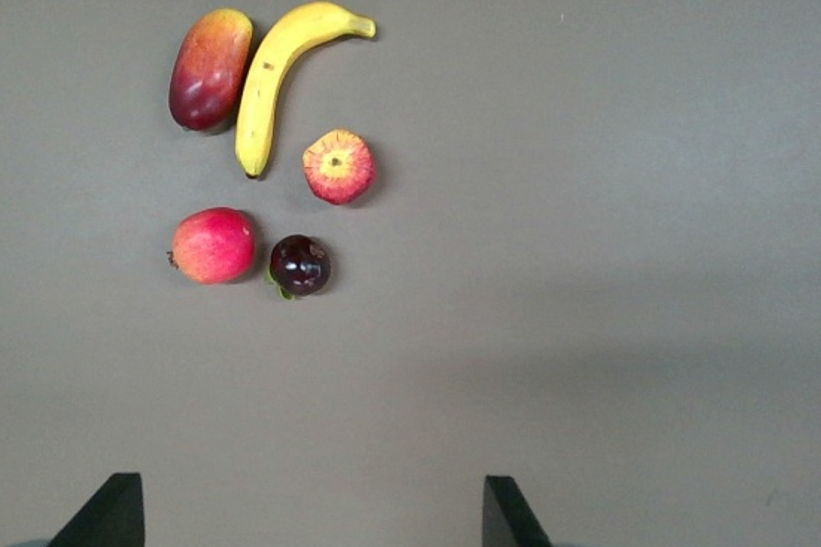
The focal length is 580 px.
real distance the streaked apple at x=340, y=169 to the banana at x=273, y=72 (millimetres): 118
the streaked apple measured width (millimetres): 66
